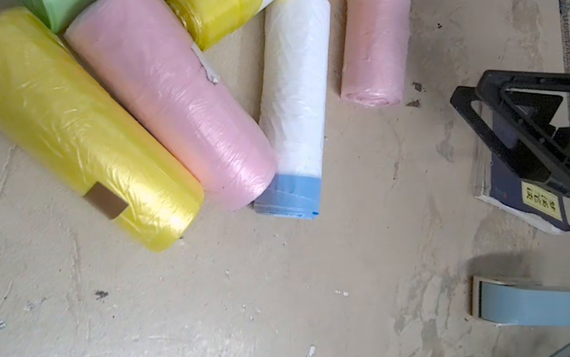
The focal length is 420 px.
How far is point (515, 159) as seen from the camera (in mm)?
353

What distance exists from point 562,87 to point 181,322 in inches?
10.77

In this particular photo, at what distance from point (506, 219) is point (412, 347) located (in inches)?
7.97

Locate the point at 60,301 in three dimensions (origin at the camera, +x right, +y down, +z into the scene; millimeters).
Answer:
(-120, 60, 220)

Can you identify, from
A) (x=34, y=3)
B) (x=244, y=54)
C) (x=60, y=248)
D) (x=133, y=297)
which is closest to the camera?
(x=34, y=3)

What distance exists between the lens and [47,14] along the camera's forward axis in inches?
7.35

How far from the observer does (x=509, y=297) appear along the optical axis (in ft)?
1.413

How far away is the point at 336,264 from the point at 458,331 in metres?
0.183

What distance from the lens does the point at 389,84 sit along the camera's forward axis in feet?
1.073

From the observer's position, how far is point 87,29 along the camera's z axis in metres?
0.193

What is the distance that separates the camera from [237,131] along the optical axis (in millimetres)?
230

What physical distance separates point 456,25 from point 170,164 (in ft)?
1.229

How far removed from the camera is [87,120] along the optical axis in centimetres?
18.7

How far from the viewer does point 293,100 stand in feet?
0.901

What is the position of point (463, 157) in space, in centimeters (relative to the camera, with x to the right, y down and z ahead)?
(18.6, -2.3, 46.0)

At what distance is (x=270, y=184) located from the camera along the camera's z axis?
27.0 centimetres

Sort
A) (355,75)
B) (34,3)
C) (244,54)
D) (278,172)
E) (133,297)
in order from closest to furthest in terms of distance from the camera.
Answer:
1. (34,3)
2. (133,297)
3. (278,172)
4. (244,54)
5. (355,75)

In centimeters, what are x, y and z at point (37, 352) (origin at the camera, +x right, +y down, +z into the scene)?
(-12.9, 8.3, 21.4)

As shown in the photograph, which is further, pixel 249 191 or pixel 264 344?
pixel 264 344

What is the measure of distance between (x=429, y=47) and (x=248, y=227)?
268 mm

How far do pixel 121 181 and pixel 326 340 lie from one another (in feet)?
0.693

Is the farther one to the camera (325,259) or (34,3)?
(325,259)

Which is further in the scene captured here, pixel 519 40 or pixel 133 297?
pixel 519 40
